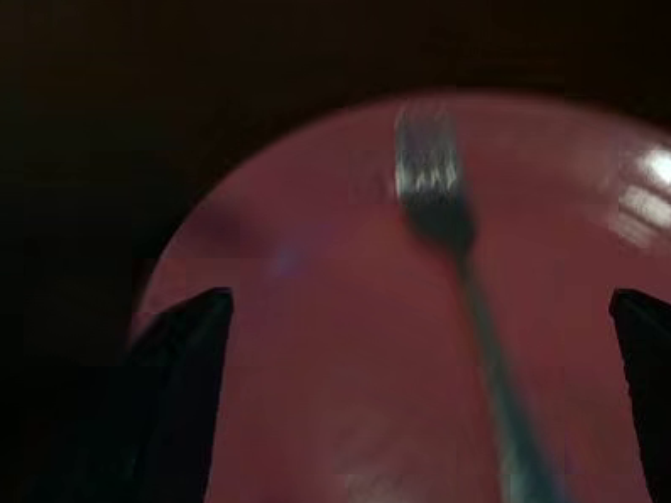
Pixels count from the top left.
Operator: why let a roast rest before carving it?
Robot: Resting lets the juices redistribute so the meat stays moist when cut.
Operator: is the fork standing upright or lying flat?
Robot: lying flat
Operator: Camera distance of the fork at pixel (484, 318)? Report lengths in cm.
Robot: Estimated at 19.7 cm.
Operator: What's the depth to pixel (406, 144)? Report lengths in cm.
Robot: Roughly 22.7 cm.
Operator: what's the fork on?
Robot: a pinkish-red plate
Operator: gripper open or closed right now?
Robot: open
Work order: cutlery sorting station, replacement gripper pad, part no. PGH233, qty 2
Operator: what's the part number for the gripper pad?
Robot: PGH233
